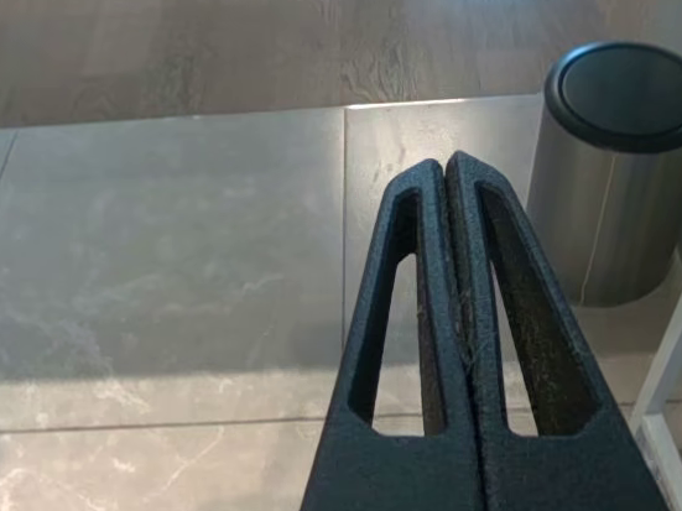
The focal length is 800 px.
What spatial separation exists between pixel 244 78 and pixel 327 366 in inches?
25.33

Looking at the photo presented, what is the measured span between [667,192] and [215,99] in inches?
32.57

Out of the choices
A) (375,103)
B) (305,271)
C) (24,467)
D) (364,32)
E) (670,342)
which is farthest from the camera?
(364,32)

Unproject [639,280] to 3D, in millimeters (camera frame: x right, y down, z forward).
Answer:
(417, 36, 1082)

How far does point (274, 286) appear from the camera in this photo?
117.6cm

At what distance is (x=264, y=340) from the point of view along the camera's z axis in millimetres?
1122

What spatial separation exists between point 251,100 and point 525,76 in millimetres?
503

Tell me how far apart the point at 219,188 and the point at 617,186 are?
0.651 metres

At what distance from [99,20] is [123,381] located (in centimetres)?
85.5

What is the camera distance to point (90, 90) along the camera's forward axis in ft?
4.877

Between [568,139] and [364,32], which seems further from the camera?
[364,32]

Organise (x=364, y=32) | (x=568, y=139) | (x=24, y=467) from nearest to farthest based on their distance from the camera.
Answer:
(x=568, y=139) < (x=24, y=467) < (x=364, y=32)

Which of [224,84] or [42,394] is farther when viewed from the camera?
[224,84]

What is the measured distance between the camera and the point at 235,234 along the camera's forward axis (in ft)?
4.087

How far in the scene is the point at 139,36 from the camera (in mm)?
1574

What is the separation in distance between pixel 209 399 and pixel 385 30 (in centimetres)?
82.2

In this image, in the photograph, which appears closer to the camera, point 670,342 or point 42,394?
point 670,342

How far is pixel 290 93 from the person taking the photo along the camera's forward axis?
1434 millimetres

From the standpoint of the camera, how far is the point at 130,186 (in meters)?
1.328

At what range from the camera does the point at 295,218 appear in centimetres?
125.1

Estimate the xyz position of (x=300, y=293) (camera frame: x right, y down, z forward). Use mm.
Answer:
(-60, 57, 1165)

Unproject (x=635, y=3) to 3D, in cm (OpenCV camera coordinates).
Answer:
(58.9, -50.4, 152.0)

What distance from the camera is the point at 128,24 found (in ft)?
5.245
